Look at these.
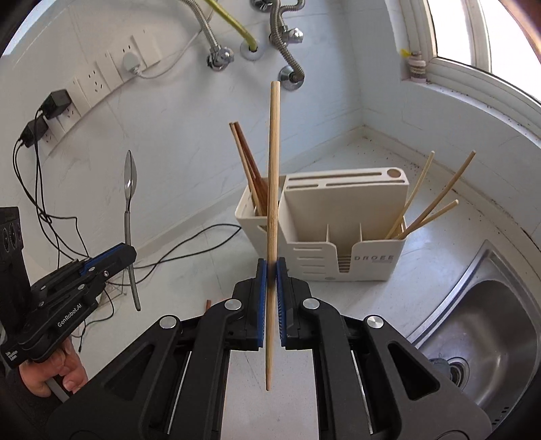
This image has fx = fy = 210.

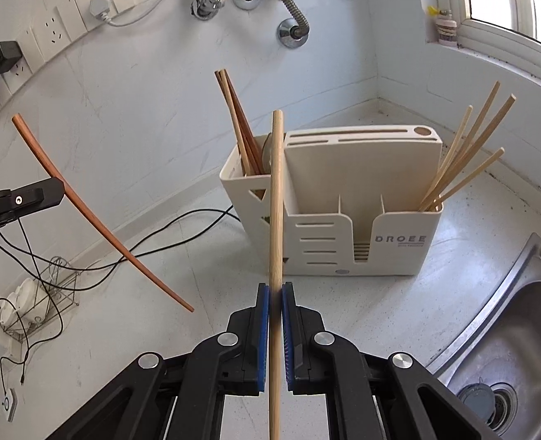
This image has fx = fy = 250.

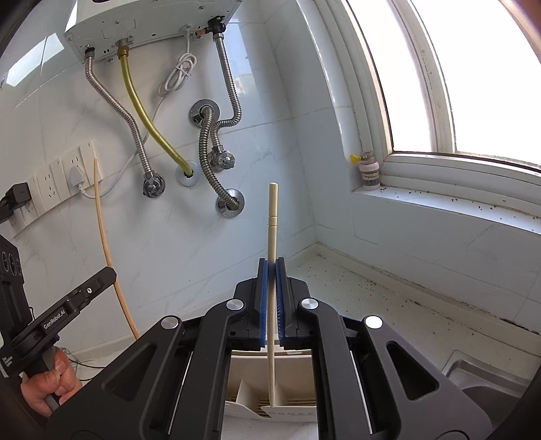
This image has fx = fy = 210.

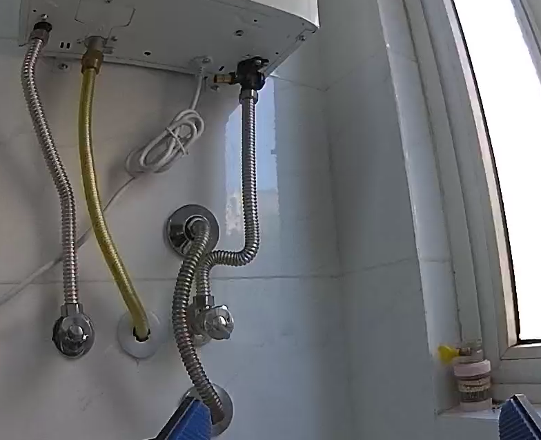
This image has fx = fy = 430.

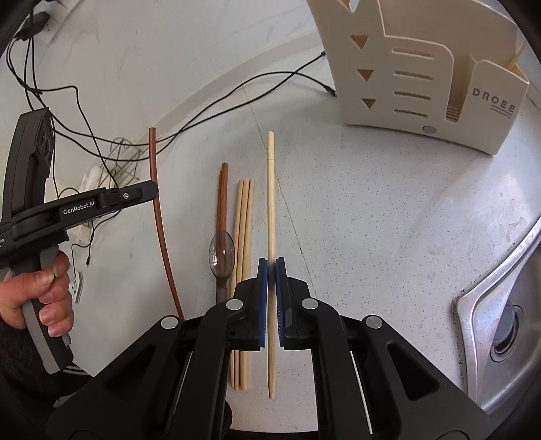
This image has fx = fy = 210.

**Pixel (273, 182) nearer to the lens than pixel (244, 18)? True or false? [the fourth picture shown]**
false

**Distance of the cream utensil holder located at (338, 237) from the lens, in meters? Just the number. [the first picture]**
0.300

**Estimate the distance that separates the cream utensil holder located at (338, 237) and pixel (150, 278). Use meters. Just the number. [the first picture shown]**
0.465

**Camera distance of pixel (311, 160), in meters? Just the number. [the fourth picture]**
0.627

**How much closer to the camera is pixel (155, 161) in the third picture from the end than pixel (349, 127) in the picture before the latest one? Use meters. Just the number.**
0.246

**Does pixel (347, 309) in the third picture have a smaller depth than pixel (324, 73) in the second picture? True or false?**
true

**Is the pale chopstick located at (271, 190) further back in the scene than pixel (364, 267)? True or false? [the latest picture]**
false

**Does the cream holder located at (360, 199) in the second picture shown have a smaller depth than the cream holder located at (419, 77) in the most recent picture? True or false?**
false

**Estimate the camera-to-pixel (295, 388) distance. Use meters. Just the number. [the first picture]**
0.223

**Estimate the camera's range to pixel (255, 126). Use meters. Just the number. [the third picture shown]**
0.455

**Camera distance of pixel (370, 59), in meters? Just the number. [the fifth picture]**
0.125

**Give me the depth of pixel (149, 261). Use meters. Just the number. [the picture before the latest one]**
0.471

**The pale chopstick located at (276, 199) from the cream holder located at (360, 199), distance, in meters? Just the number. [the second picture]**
0.167

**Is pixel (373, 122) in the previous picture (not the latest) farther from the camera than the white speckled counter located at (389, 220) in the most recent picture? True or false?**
true

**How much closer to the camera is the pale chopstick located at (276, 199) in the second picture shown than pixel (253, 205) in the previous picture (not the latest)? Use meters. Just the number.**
0.350

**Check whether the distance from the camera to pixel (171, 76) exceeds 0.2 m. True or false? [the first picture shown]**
true

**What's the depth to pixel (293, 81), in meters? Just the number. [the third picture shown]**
0.428

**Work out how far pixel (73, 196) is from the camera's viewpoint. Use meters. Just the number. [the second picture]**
0.147

